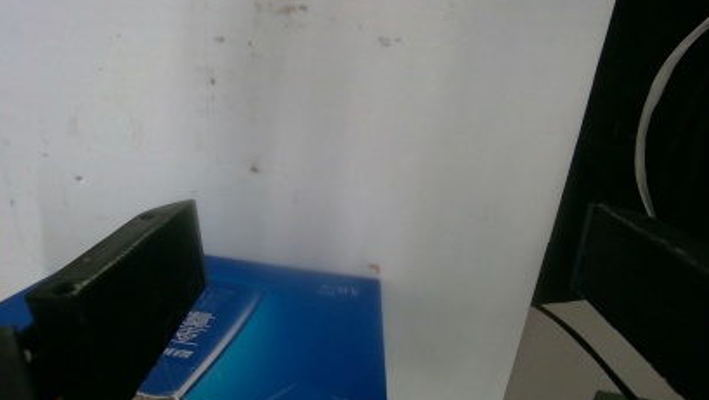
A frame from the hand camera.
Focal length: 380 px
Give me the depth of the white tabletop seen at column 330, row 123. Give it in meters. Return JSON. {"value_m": 0.304}
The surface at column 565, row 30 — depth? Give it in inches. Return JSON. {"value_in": 11.1}
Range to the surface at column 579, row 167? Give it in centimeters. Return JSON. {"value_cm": 44.9}
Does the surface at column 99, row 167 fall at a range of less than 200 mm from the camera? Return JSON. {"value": false}
